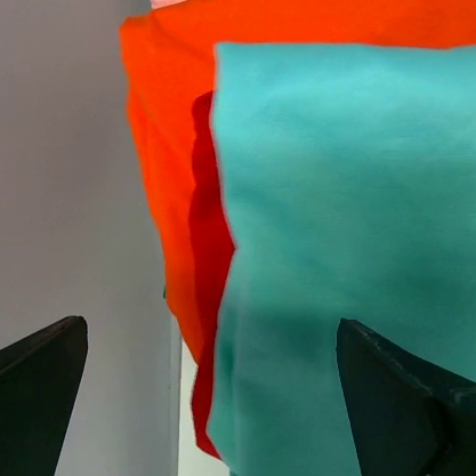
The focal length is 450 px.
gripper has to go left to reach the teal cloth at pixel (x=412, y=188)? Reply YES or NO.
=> NO
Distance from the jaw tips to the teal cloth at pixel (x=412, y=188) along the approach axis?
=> 3.4 cm or so.
